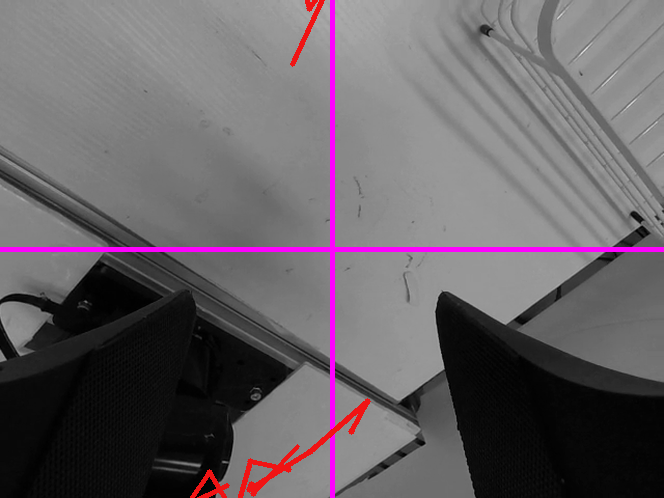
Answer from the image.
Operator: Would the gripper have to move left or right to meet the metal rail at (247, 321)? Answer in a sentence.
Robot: Measured against the claw, the metal rail at (247, 321) lies left.
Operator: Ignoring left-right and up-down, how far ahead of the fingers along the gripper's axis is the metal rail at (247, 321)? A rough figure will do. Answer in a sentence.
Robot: For the fingertips to be even with the metal rail at (247, 321), the arm must advance 0.10 metres.
